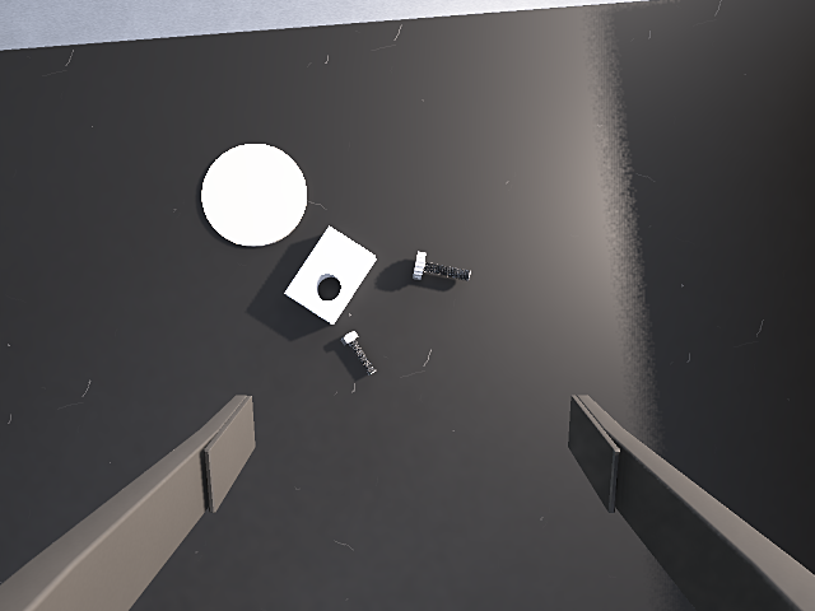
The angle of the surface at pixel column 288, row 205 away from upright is 90°.
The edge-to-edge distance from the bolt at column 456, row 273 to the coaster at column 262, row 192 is 10.7 cm.
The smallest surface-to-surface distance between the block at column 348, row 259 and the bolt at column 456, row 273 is 3.5 cm.
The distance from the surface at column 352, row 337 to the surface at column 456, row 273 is 10.4 cm.
